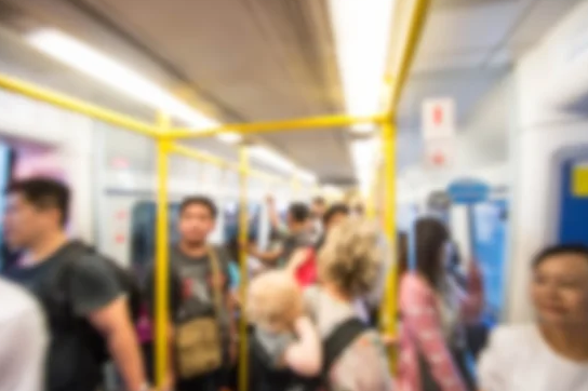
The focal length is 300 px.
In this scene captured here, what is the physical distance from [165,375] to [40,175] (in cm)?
131

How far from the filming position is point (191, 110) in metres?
2.44

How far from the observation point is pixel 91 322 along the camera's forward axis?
135 centimetres

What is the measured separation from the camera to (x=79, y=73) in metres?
2.05

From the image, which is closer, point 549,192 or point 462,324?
point 549,192

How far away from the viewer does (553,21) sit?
3.18ft

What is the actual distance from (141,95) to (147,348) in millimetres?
1625

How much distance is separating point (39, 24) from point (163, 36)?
53cm

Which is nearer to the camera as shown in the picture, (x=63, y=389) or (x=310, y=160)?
(x=63, y=389)

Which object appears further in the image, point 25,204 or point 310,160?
point 310,160

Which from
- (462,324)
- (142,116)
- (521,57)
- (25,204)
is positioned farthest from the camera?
(142,116)

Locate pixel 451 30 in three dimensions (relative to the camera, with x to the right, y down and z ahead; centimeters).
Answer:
(73, -76, 136)

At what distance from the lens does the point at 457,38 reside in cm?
141

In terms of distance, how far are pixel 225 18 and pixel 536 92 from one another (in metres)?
1.40

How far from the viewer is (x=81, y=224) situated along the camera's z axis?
209 cm

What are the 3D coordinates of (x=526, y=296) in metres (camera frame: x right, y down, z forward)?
(0.50, 0.22, 0.62)

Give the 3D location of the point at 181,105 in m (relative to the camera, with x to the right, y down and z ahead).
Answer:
(-0.85, -0.68, 2.28)

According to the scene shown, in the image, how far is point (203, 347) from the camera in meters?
1.87

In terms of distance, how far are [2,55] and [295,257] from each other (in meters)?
2.03

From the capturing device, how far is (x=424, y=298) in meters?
1.43

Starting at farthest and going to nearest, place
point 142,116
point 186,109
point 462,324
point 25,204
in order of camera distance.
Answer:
point 142,116 → point 186,109 → point 25,204 → point 462,324

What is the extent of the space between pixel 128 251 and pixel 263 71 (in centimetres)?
189

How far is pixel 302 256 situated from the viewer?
2.03m
